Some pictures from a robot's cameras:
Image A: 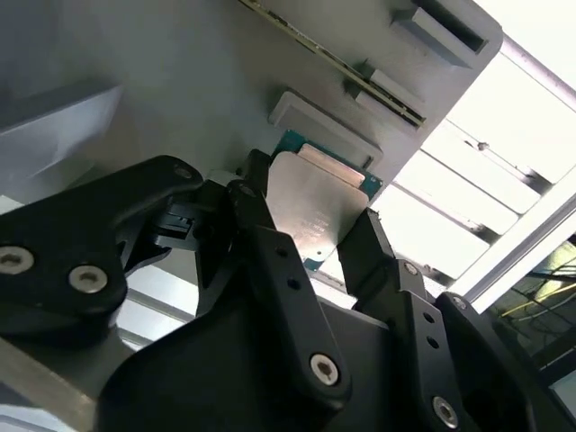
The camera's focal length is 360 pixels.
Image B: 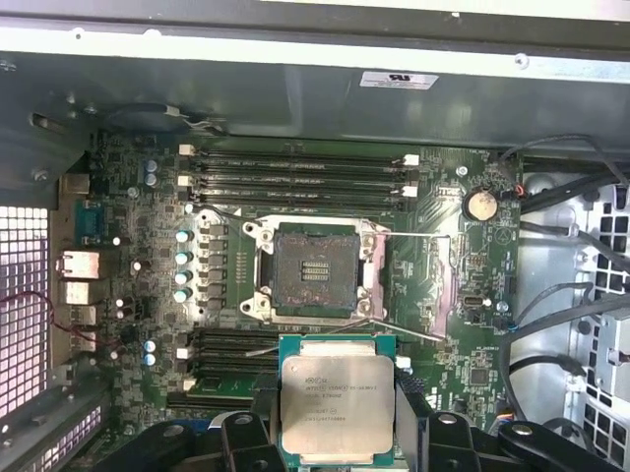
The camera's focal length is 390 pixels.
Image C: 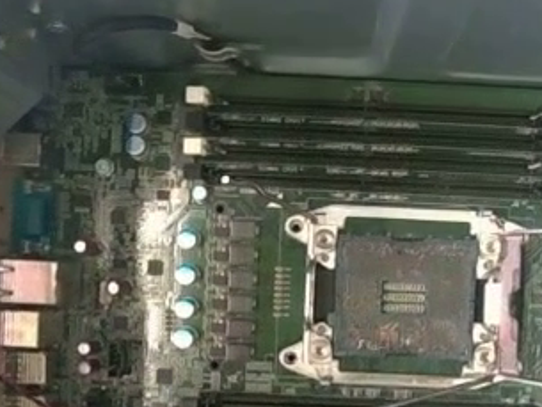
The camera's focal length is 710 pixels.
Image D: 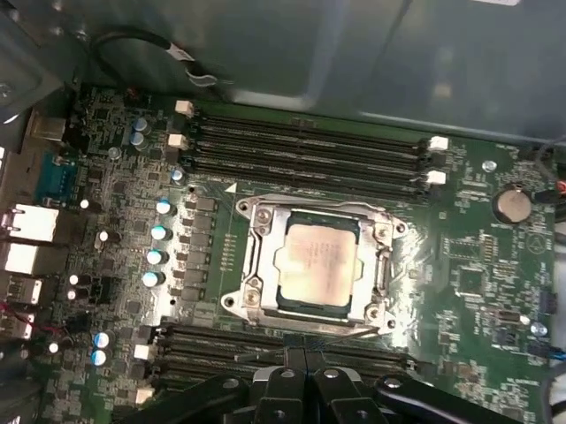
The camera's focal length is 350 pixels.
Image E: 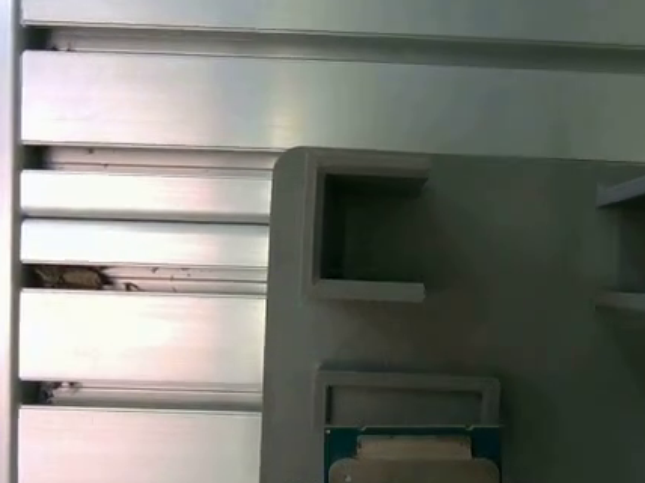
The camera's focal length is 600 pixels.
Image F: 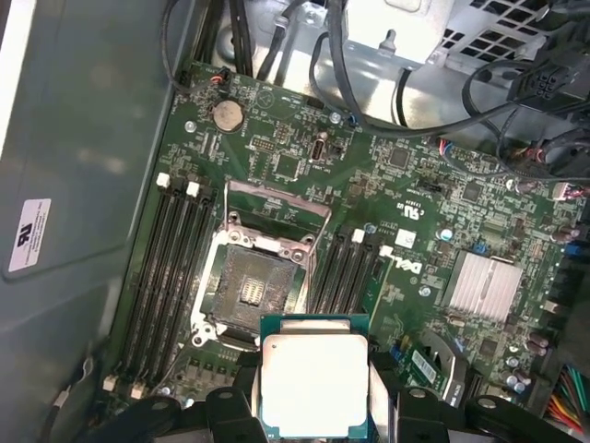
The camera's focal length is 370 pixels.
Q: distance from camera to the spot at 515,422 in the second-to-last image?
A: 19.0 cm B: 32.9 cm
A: A
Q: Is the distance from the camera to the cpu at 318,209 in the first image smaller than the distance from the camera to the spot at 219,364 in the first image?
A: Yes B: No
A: B
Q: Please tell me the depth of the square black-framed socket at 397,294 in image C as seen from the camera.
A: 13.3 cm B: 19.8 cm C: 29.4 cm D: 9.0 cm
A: C
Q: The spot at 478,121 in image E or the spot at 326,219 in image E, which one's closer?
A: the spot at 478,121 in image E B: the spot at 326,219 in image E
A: B
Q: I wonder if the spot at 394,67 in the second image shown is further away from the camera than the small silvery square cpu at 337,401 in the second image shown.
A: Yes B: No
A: B
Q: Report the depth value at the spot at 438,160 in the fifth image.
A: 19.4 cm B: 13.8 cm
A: A
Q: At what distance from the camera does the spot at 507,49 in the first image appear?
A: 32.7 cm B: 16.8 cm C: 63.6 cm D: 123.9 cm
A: B
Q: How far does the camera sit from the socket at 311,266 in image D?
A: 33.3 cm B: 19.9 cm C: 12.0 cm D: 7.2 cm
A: B
